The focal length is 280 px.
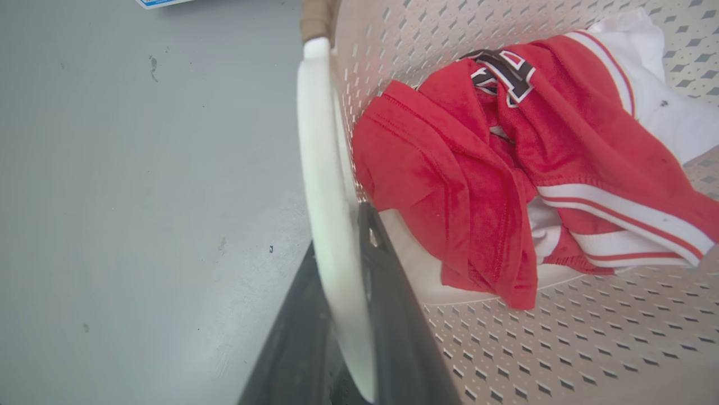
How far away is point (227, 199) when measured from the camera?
1.229 feet

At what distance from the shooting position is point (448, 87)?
21.1 cm

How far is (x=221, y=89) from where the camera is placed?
376mm
